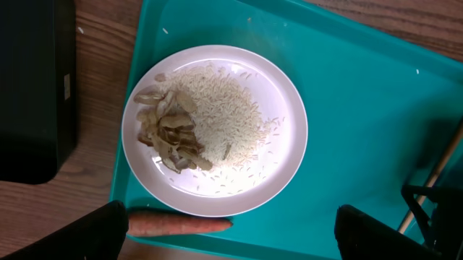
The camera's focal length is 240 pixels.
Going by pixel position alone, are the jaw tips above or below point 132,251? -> above
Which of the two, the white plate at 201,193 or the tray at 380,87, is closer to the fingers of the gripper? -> the white plate
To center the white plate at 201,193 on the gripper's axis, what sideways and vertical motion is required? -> 1.4 inches to the left and 4.6 inches down
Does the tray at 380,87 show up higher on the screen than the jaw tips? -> yes
